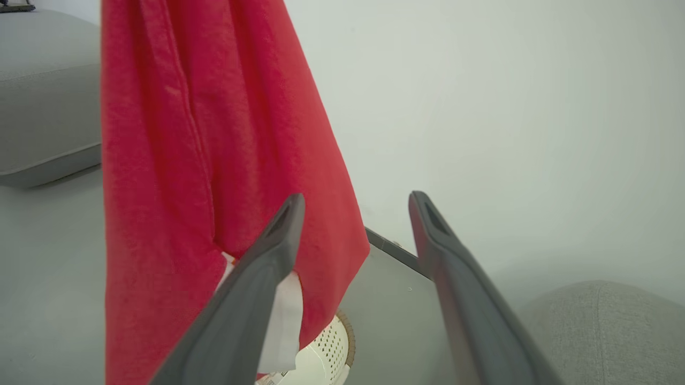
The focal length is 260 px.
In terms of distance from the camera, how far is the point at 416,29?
1.435ft

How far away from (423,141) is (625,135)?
288 mm

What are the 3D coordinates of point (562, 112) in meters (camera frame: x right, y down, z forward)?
(0.309, -0.111, 0.358)

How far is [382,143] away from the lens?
57.8 cm

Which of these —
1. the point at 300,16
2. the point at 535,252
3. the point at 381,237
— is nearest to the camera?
the point at 535,252

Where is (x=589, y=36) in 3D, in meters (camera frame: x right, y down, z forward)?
(0.306, -0.192, 0.306)

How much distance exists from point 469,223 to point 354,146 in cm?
30.6

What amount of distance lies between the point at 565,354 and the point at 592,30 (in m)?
0.423

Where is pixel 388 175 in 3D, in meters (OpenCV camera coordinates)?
(0.103, -0.035, 0.606)

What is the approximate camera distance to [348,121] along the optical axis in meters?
0.616

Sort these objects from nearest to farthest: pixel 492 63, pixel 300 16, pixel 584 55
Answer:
pixel 584 55 < pixel 492 63 < pixel 300 16

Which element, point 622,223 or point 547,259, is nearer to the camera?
point 622,223

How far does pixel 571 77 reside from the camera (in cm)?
33.6

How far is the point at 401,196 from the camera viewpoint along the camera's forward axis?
60.4 cm

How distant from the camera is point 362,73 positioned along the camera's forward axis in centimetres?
54.3

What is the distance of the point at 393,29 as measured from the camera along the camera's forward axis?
464 mm

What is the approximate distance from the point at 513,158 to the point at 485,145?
0.048 metres

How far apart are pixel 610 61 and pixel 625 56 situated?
0.015 metres

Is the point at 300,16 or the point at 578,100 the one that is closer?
the point at 578,100

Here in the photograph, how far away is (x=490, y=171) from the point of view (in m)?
0.456

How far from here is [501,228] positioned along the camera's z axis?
483 millimetres

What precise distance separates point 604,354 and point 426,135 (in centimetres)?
40.1
